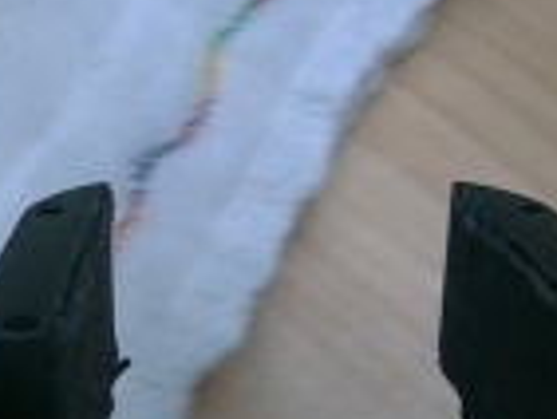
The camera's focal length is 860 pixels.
**What's the camera depth reading for the spot at [294, 21]? Round it. Write numbers in words.**
Nineteen centimetres.

**Compute the depth of the spot at [45, 262] in camera coordinates. Round it. Write numbers in words.**
Eight centimetres.

**The spot at [219, 41] and the spot at [45, 262]: distance? Round it. Write numbers in words.**
Eleven centimetres.

**how far the spot at [408, 116] from the spot at [167, 262]
Round it. Write numbers in words.**
Seven centimetres.

